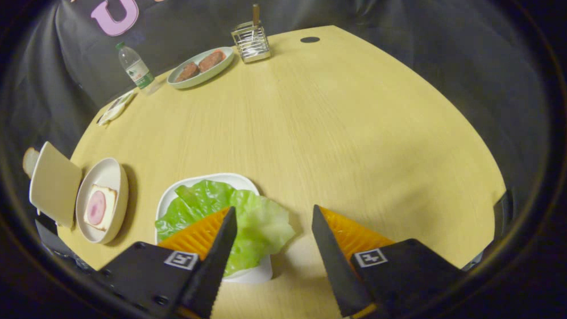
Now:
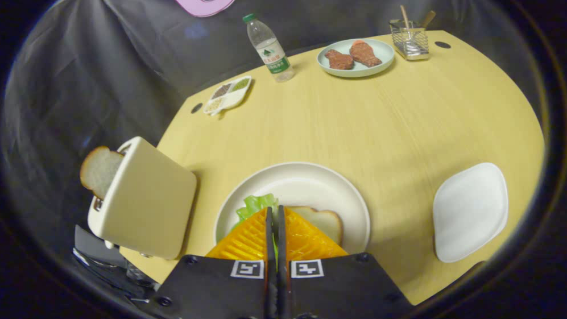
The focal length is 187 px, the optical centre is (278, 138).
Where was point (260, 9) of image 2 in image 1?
[155, 26]
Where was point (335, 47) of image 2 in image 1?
[195, 59]
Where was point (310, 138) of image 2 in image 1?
[132, 142]
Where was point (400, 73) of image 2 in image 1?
[226, 78]
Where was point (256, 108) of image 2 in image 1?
[123, 119]
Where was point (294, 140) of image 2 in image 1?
[126, 144]
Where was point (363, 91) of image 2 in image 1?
[182, 100]
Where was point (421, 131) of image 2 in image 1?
[195, 133]
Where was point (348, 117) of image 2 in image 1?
[158, 124]
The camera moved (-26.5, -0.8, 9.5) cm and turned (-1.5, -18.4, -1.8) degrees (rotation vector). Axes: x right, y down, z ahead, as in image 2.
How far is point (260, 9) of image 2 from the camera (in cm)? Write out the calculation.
Match in image 1: (155, 26)
Lens distortion: too large to triangulate
Depth ≈ 55.7 cm
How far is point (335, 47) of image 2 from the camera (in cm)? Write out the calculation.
Match in image 1: (195, 59)
Lens distortion: too large to triangulate
Depth ≈ 49.6 cm
